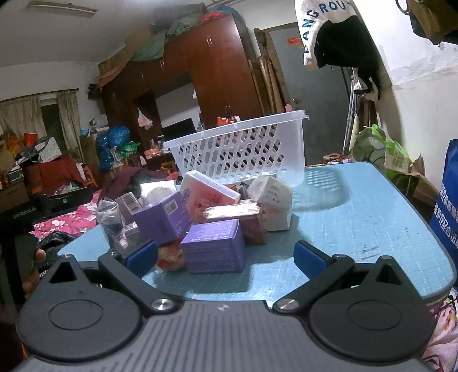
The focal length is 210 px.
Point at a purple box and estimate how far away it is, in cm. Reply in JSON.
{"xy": [215, 249], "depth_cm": 18.8}
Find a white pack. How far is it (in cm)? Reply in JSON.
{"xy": [272, 200], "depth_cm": 21.6}
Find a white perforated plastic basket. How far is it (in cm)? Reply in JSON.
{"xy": [243, 149], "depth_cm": 36.2}
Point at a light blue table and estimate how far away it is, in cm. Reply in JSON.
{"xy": [357, 217], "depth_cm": 22.3}
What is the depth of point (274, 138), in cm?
33.7
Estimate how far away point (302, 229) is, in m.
0.23
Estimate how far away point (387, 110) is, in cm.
98.4
